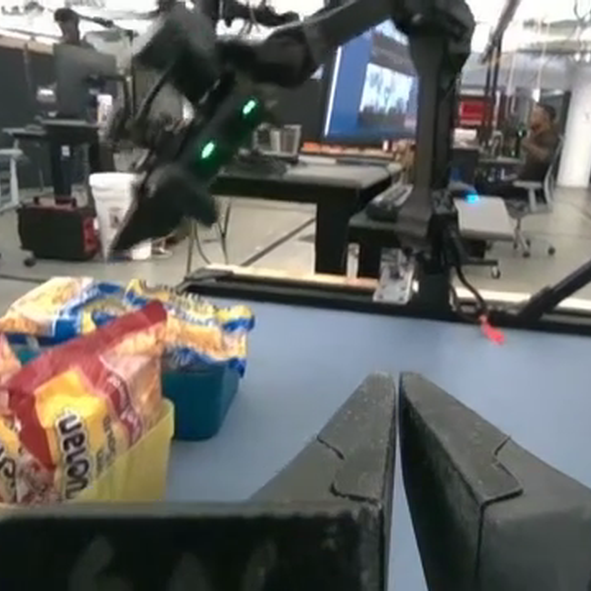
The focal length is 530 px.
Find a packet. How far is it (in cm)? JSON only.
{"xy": [82, 391], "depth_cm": 28.6}
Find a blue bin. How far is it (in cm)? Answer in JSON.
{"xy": [199, 391], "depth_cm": 42.6}
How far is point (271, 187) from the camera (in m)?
1.194
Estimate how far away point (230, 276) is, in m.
0.849
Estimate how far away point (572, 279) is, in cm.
72.0
